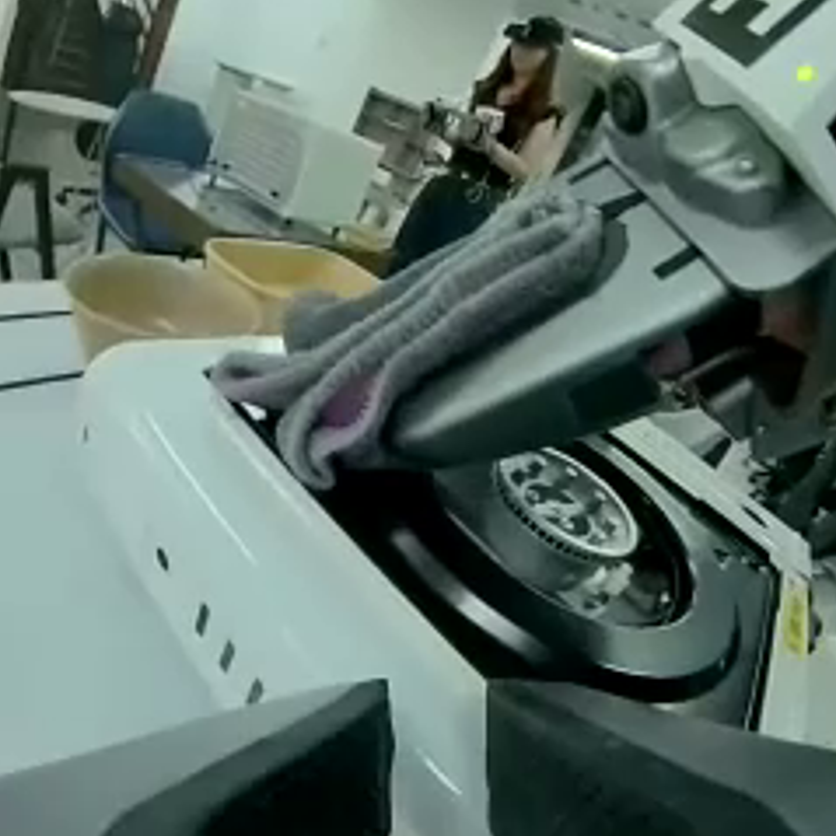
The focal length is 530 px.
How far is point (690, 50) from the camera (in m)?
0.110
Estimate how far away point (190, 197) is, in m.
1.193
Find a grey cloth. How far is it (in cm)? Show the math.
Position in the image: (358, 355)
Opposite edges: (278, 431), (570, 197)
Apparent span = √((570 - 278)² + (431 - 197)²) = 374 px
Actual span ≈ 11.0 cm
Depth = focal length · actual span / apparent span = 530 · 11.0 / 374 = 15.6 cm
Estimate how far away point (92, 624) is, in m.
0.175
